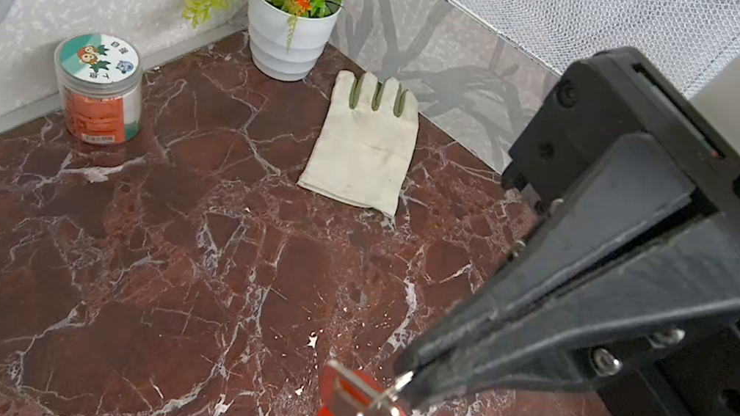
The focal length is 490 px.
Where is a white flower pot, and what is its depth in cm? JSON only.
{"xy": [284, 51], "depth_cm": 68.1}
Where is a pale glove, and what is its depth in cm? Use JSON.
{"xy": [362, 152], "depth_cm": 68.4}
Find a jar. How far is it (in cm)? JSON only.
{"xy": [98, 60], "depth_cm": 52.6}
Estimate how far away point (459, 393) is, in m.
0.108
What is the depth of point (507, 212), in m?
0.715
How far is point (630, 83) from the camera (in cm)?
13.6
